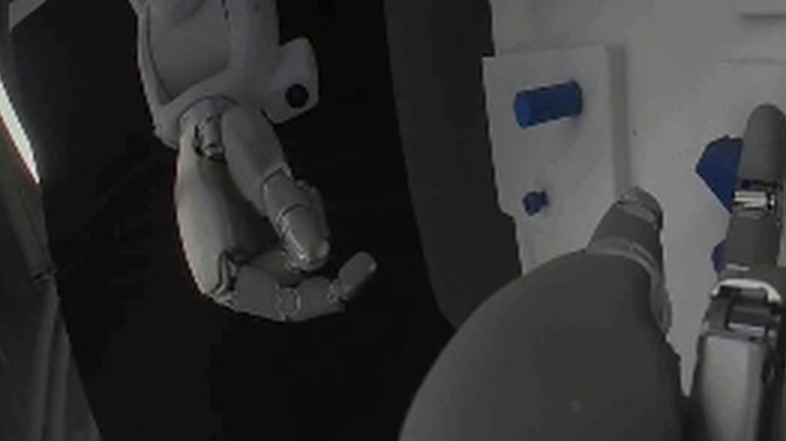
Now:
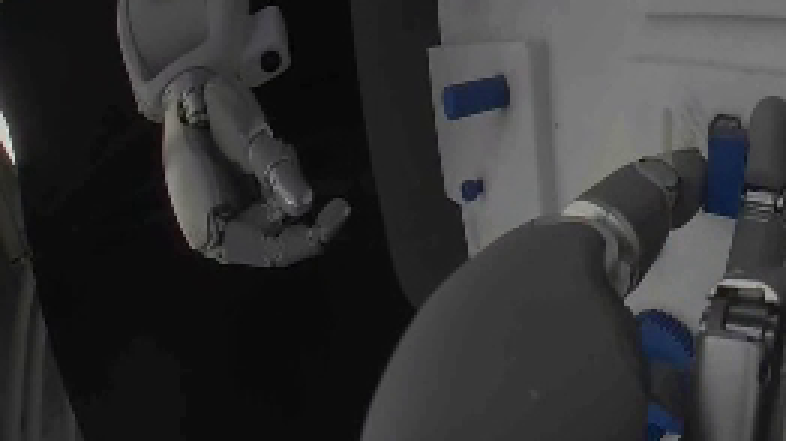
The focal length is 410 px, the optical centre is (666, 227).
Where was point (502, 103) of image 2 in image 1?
[573, 111]
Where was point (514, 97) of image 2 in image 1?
[588, 104]
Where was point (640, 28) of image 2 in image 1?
[737, 30]
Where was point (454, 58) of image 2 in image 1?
[513, 67]
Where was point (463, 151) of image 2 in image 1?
[524, 163]
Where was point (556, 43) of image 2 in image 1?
[636, 47]
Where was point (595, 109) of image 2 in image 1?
[682, 114]
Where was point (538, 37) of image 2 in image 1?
[615, 42]
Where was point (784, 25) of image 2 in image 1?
out of view
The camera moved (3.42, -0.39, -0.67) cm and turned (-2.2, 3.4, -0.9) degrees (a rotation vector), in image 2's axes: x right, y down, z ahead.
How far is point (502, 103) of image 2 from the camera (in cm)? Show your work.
Same point in image 1: (573, 111)
Lens distortion: too large to triangulate
Estimated depth ~ 23.2 cm
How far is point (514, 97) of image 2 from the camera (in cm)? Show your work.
Same point in image 1: (588, 104)
Lens distortion: too large to triangulate
Estimated depth ~ 23.1 cm
